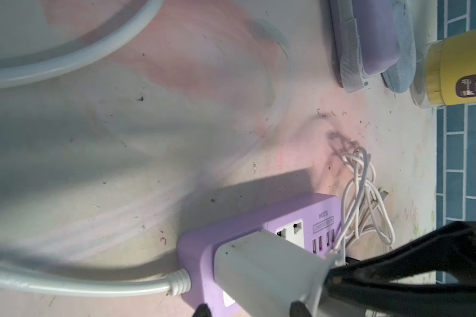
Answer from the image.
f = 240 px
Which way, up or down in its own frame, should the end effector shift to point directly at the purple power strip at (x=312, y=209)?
down
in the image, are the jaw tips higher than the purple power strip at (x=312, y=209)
no
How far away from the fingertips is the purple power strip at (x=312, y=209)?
~0.126 meters
